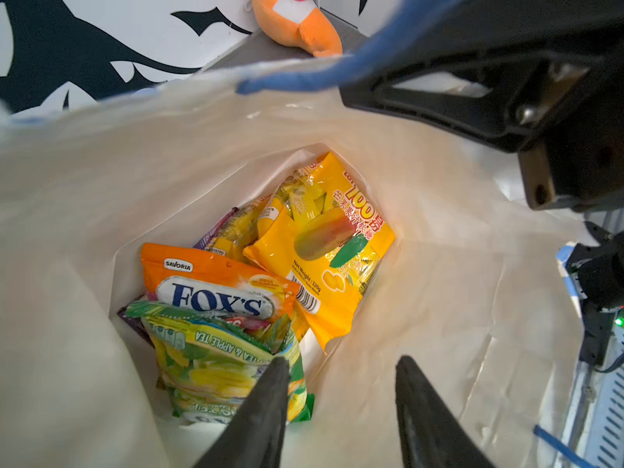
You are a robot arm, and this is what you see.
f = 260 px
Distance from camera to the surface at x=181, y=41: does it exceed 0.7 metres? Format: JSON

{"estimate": false}

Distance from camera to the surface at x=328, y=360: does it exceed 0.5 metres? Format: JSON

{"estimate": false}

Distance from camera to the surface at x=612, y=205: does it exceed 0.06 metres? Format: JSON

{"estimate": true}

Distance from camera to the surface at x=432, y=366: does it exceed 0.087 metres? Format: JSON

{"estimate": true}

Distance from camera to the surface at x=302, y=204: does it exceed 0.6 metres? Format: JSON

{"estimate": false}

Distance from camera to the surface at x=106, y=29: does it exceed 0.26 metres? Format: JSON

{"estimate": true}

